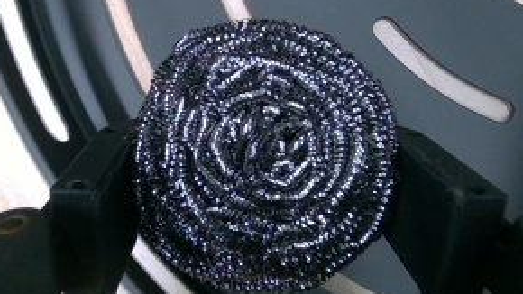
From the round steel scouring ball at pixel (267, 141) to the dark grey quarter-round corner rack at pixel (516, 47): what is the 3D move in camera-relative left/right, up/down and forward/back?
[A] 0.097 m to the left, 0.029 m up, 0.070 m forward [B] 0.097 m to the right, 0.029 m up, 0.070 m forward [C] 0.097 m to the left, 0.029 m down, 0.070 m forward [D] 0.097 m to the right, 0.029 m down, 0.070 m forward
[B] 0.097 m to the right, 0.029 m up, 0.070 m forward
Based on the image, is the round steel scouring ball less than 0.08 m across?
[A] No [B] Yes
[B] Yes
